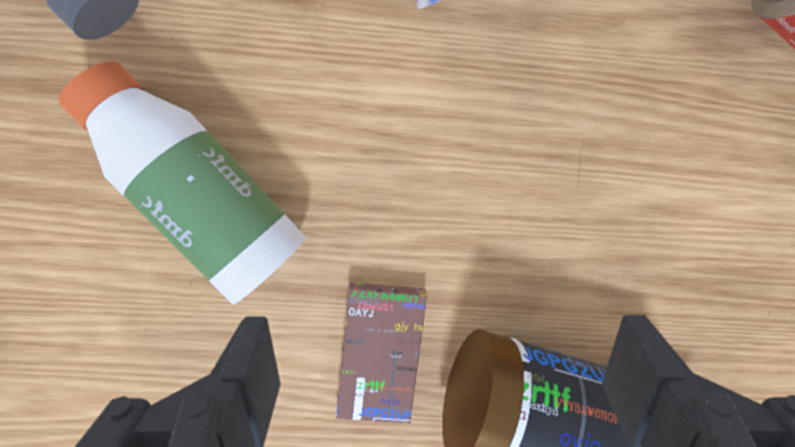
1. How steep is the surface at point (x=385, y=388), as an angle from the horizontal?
0 degrees
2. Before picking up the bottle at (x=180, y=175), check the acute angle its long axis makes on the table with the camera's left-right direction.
50 degrees
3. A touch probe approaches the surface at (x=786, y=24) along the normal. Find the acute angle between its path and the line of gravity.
80 degrees
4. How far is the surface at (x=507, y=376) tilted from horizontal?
47 degrees
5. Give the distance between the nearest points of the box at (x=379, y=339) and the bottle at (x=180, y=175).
3.4 cm
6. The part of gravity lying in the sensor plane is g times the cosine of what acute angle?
79 degrees
